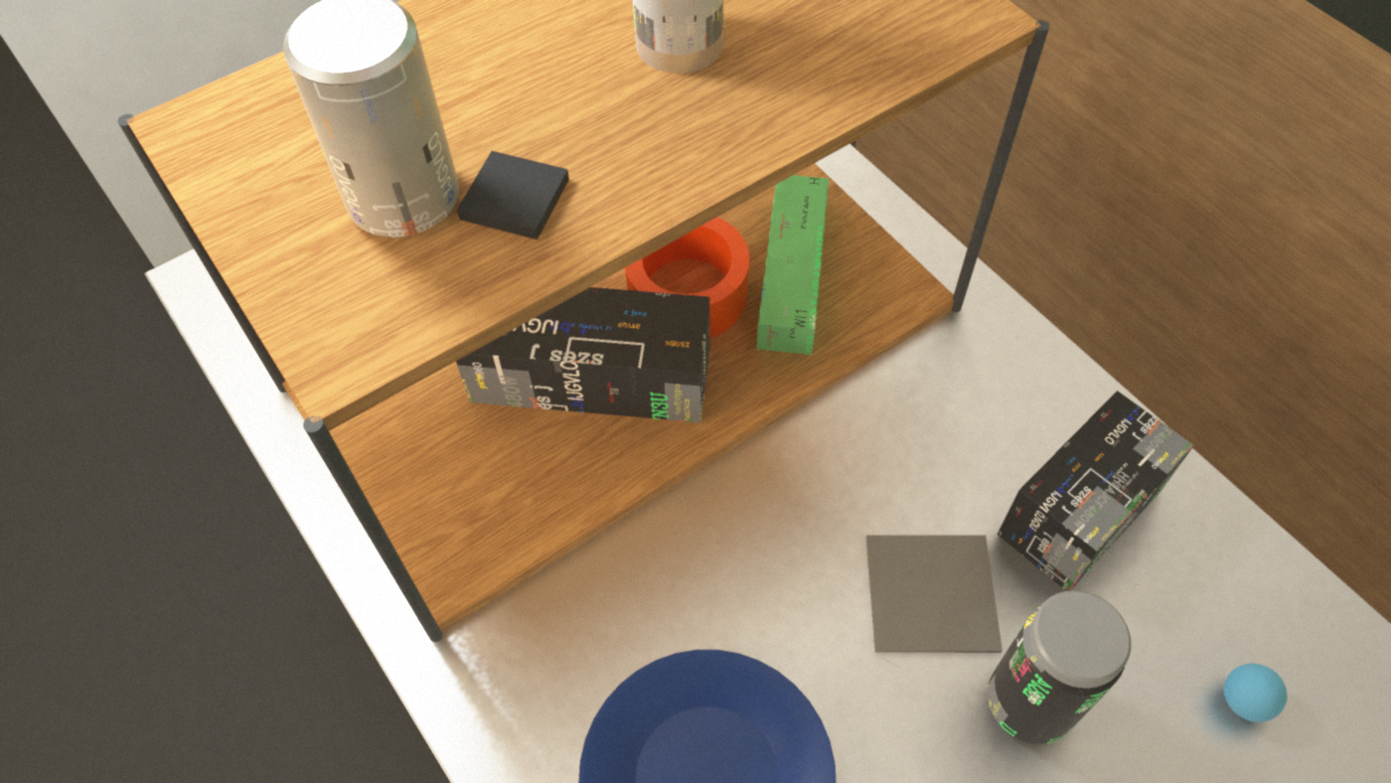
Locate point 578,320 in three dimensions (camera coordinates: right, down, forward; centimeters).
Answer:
(-9.2, -5.6, 88.9)

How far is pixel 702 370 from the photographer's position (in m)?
0.89

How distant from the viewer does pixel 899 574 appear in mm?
858

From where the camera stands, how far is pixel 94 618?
1689mm

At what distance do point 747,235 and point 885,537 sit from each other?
314 millimetres

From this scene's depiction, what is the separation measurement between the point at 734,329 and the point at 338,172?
17.12 inches

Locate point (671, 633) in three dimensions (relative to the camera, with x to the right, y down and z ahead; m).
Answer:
(-0.018, 0.180, 0.840)

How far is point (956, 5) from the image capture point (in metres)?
0.75

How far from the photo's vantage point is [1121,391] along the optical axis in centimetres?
95.0

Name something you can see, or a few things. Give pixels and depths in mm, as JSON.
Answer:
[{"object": "jar", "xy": [1058, 666], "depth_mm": 685}, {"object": "tile", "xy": [932, 594], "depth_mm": 850}]

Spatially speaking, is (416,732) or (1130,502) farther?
(416,732)

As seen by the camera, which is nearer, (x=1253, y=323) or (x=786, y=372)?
(x=786, y=372)

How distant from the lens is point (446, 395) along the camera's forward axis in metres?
0.94

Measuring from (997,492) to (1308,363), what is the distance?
491 millimetres

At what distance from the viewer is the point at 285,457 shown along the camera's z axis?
0.93 meters

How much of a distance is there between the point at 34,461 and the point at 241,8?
0.86 metres

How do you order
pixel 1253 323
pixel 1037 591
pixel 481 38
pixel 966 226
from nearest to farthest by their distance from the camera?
pixel 481 38 < pixel 1037 591 < pixel 1253 323 < pixel 966 226

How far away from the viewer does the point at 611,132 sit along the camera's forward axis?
0.69 metres
